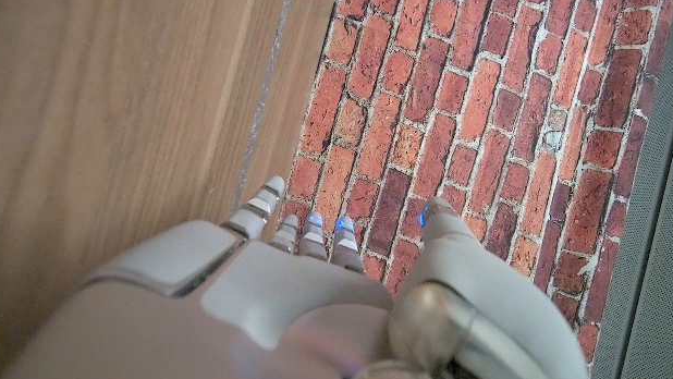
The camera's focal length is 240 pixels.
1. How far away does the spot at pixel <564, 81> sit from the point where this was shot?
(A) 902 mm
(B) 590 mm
B
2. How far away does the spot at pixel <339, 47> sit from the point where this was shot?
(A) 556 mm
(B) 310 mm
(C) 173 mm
A
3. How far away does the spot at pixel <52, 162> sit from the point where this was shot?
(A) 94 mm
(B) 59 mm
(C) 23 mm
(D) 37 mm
A
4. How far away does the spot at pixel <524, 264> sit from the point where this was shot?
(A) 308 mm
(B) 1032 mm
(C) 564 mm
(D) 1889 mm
C
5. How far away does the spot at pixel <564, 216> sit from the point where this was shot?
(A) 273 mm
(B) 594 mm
B
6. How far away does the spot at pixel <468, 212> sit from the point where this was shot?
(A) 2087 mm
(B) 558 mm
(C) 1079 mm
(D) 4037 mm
B
